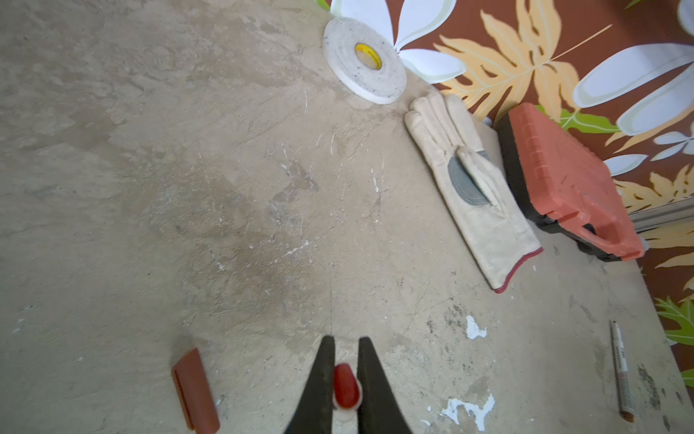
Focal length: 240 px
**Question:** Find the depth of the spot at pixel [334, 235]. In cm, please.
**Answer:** About 21.0 cm

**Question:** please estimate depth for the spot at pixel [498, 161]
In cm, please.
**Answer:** About 39.6 cm

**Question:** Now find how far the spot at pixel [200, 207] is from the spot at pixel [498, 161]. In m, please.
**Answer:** About 0.425 m

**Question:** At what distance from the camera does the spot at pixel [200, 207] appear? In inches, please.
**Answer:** About 6.7 in

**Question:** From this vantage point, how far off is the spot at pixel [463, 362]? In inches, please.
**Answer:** About 8.9 in

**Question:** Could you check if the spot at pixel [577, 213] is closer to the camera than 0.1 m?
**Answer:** No

